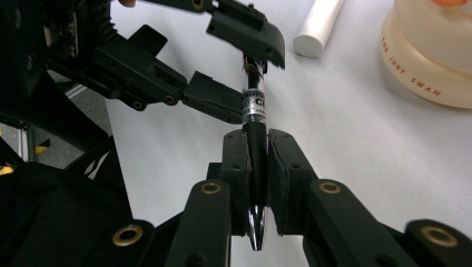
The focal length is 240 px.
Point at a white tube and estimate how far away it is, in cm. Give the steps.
Position in the image: (310, 40)
Edge pixels: (305, 20), (331, 31)
Size in pixels = √((331 − 305)² + (31 − 20)²) = 28 px
Physical size ≈ 2.2 cm
Distance = focal length × physical size ÷ size in pixels = 240 × 2.2 ÷ 28 = 18.9 cm
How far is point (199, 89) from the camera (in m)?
0.140
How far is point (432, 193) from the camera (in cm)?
14.4
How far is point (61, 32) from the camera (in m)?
0.116
